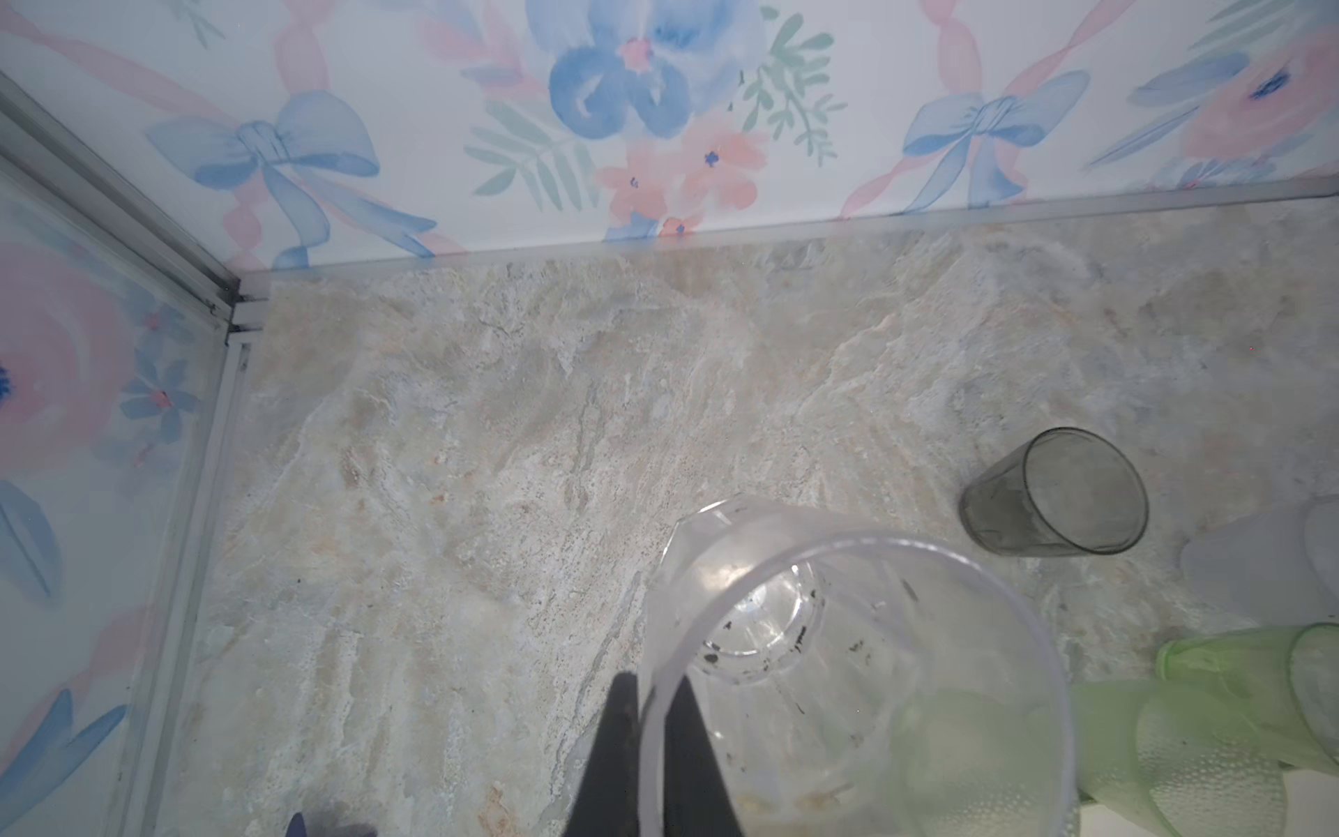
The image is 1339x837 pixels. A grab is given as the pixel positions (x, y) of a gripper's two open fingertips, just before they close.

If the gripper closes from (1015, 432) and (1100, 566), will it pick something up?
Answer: Yes

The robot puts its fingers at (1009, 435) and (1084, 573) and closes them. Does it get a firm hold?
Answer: Yes

